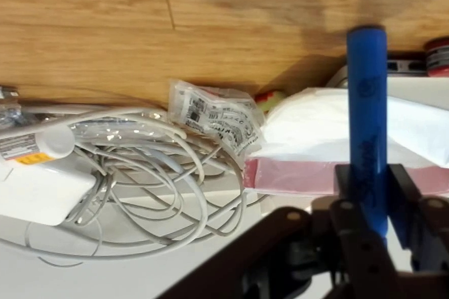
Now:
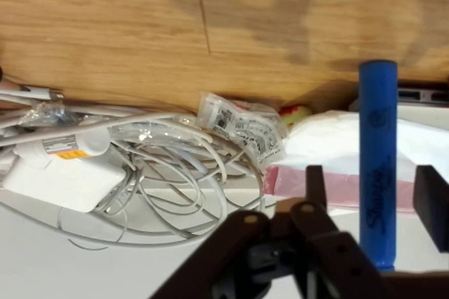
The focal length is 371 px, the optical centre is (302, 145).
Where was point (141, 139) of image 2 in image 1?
[109, 140]
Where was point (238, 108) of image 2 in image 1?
[210, 95]
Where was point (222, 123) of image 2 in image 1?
[195, 116]
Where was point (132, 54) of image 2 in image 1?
[88, 35]
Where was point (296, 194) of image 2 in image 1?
[278, 185]
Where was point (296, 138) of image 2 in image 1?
[274, 124]
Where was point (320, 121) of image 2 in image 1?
[298, 101]
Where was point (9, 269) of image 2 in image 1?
out of view
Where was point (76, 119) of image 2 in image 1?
[35, 121]
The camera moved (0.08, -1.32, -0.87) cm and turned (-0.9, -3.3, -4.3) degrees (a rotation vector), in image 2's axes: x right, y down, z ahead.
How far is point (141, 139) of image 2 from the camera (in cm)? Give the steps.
In image 1: (109, 140)
Lens distortion: small
Without the rotation = (109, 140) rotated by (0.9, 3.3, 4.3) degrees = (136, 121)
Parallax in y = 121 − 139 = -18 px
Pixels from centre = 121 − 145 = -24 px
Depth = (focal length × move down − pixels from centre × move ahead) / parallax = (371 × (-1.32) − (-24) × (-0.87)) / (-18) = (-489.72 − 20.88) / (-18) = -510.6 / (-18) = 28.4 cm
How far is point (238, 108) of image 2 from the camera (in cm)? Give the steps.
In image 1: (210, 95)
Lens distortion: small
Without the rotation = (210, 95) rotated by (0.9, 3.3, 4.3) degrees = (236, 84)
Parallax in y = 84 − 108 = -24 px
Pixels from centre = 84 − 145 = -61 px
Depth = (focal length × move down − pixels from centre × move ahead) / parallax = (371 × (-1.32) − (-61) × (-0.87)) / (-24) = (-489.72 − 53.07) / (-24) = -542.79 / (-24) = 22.6 cm
